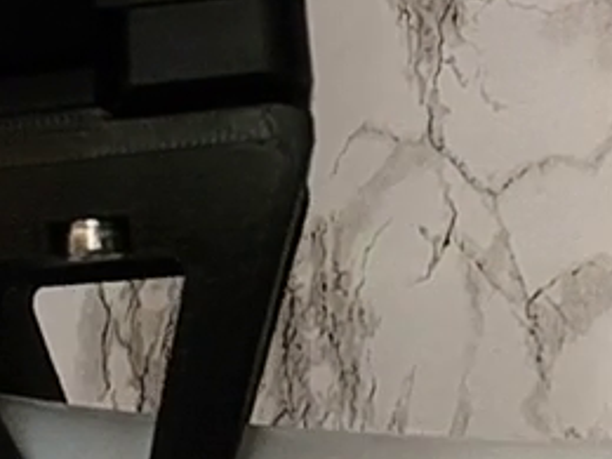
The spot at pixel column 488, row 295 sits two hundred sixty millimetres from the camera.
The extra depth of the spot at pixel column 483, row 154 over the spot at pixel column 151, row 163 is one hundred ninety-eight millimetres.
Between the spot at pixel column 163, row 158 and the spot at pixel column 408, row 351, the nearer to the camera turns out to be the spot at pixel column 163, row 158.
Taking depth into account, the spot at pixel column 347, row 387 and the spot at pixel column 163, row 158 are two hundred seven millimetres apart.
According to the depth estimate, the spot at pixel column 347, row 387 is two hundred seventy-six millimetres from the camera.
